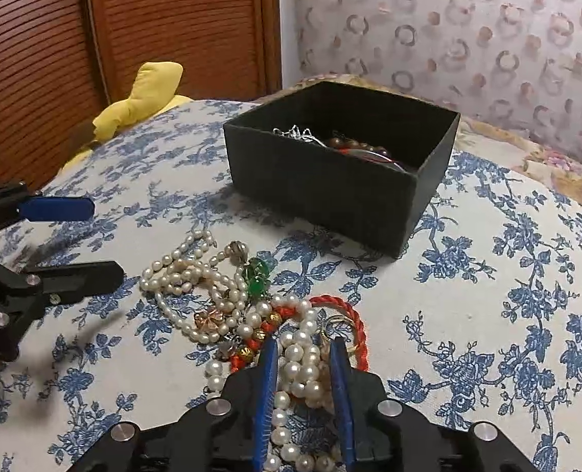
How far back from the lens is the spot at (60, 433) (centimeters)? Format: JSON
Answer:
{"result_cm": 10.0}
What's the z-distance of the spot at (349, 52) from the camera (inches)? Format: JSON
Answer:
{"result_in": 73.3}
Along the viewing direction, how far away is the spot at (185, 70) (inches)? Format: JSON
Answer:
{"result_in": 36.5}
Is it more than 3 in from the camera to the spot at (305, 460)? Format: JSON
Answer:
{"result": true}
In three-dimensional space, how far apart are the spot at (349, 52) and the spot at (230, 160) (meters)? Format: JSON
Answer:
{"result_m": 2.088}
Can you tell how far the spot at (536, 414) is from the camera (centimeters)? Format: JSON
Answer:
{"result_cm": 9.5}
